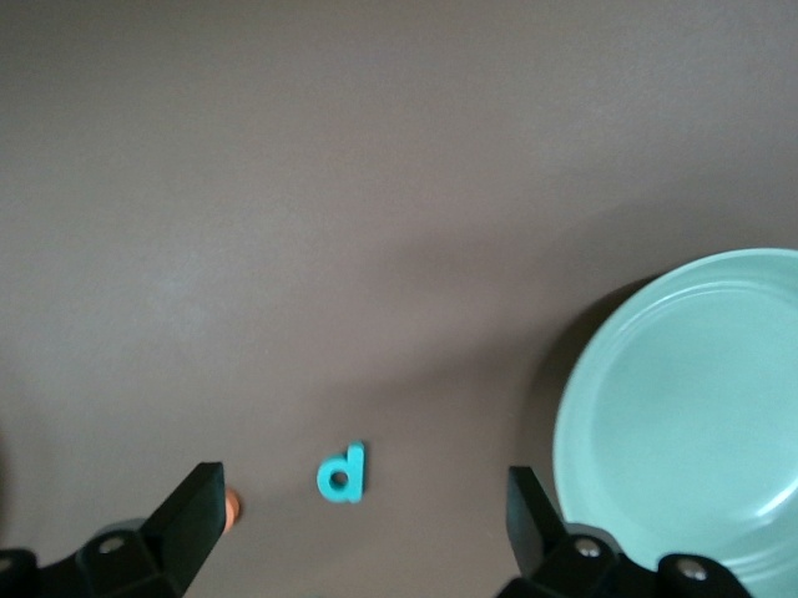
Looking down the gripper's axis, how far ahead of the tips is the green plate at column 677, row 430? Answer: 9.3 cm.
